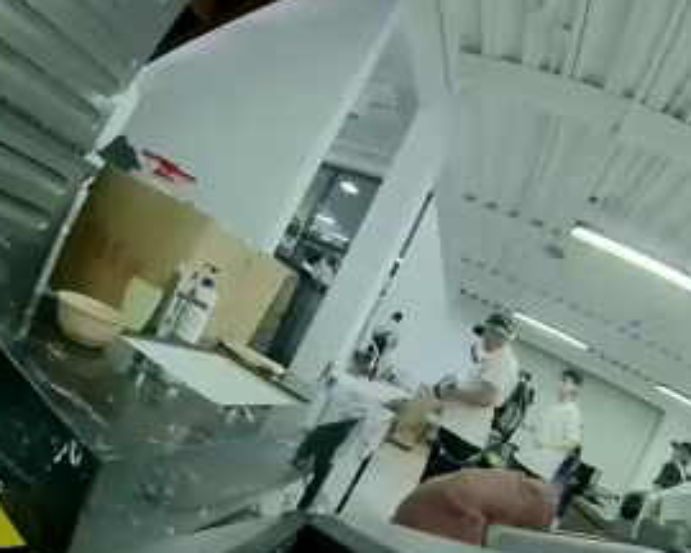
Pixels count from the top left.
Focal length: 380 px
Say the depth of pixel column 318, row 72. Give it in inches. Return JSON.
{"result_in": 71.9}
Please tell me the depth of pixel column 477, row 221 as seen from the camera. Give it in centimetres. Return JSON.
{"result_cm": 455.1}
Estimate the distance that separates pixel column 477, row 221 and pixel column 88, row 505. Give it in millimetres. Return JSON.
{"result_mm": 4731}
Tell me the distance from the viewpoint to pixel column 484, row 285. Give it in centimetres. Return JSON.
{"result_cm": 515.4}
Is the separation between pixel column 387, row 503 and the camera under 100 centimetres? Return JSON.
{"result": false}
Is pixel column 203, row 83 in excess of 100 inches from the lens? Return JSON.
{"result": false}
